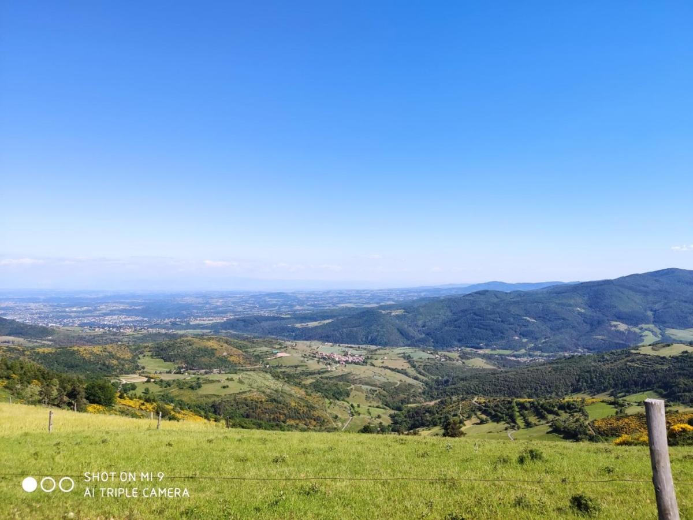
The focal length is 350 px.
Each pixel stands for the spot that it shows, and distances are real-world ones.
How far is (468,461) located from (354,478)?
6568mm

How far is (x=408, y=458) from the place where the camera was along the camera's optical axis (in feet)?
55.5

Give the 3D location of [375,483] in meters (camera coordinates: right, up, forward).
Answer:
(1.02, -7.93, 12.41)

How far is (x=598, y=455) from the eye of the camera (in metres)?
18.4

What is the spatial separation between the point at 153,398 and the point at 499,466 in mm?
78786

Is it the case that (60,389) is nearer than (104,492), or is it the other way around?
(104,492)

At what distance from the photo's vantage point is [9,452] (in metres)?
15.7

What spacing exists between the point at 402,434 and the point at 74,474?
88.2ft

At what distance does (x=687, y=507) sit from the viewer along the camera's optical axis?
31.8ft

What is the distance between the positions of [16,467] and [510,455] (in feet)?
70.1

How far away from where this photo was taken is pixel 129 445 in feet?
60.5

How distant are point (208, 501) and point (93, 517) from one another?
2.82 metres

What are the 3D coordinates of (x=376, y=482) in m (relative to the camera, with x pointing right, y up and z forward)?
(1.07, -8.00, 12.59)

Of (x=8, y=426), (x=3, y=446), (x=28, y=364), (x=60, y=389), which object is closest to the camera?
(x=3, y=446)

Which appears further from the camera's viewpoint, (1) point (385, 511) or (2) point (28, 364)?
(2) point (28, 364)

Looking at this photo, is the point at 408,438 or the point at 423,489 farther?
the point at 408,438

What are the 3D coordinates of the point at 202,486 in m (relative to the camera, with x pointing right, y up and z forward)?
(-4.87, -7.66, 11.80)

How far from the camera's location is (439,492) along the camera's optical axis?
11484mm

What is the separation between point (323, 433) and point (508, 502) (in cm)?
2100

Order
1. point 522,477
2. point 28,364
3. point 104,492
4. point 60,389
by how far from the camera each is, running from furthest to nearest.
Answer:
point 28,364, point 60,389, point 522,477, point 104,492

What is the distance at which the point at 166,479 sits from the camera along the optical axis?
12547 millimetres

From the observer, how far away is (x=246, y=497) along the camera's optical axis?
1075 cm

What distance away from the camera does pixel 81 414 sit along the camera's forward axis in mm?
32125
